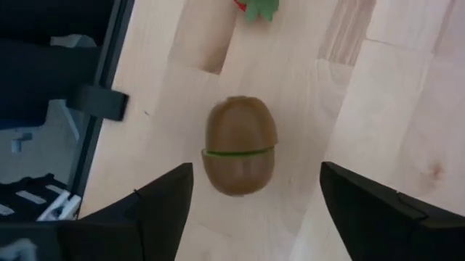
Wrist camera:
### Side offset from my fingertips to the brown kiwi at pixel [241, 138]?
Left: 0.2 inches

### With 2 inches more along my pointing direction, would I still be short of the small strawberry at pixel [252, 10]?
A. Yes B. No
A

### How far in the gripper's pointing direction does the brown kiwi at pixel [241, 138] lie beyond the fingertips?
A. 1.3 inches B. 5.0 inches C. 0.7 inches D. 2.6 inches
A

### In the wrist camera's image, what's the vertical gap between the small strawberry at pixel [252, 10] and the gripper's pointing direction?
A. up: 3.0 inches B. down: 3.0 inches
A

